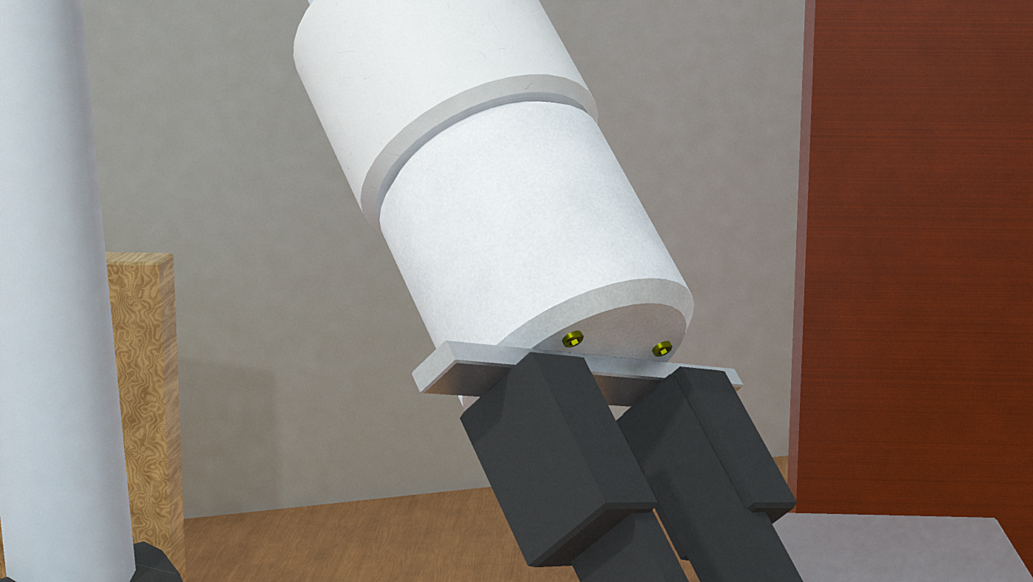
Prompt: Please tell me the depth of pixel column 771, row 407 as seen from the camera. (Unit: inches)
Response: 140.3 in

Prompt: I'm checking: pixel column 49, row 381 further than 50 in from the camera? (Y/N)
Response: N

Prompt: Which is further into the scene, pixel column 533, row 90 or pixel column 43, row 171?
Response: Pixel column 43, row 171

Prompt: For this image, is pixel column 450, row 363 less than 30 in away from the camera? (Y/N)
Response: Y

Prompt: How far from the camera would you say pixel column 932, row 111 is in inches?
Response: 97.8 in

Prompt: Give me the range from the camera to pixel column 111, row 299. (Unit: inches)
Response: 100.2 in

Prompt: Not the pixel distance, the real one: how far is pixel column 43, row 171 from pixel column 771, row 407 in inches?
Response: 121.1 in

